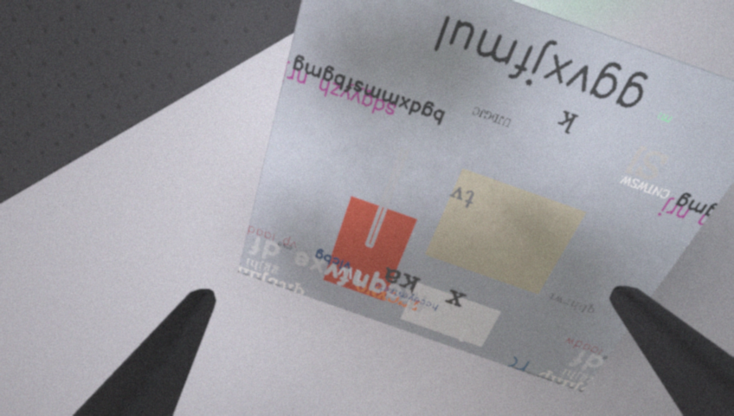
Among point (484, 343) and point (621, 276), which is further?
point (484, 343)

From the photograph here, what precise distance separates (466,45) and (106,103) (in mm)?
199

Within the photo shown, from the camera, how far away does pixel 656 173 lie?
173 mm

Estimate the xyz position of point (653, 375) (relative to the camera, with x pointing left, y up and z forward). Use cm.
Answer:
(-18.0, -10.5, 24.4)

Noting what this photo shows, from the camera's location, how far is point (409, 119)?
0.580ft

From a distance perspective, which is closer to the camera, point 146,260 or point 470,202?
point 470,202

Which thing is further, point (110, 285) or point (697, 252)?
point (110, 285)

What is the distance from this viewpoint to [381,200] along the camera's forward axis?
0.192m

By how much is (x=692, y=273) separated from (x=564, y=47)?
15.6 centimetres

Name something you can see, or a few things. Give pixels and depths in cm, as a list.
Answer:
- box (485, 175): 18.2 cm

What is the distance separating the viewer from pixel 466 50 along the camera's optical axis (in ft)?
0.540

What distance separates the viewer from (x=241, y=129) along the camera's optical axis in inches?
8.60

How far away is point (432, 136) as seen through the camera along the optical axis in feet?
0.585

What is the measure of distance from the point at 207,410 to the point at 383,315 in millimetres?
182

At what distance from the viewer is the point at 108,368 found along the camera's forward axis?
0.293 meters

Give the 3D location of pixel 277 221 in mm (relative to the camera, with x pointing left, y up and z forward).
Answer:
(46, -7, 202)

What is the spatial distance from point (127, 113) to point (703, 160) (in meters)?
0.289

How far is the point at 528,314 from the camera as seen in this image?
204 millimetres
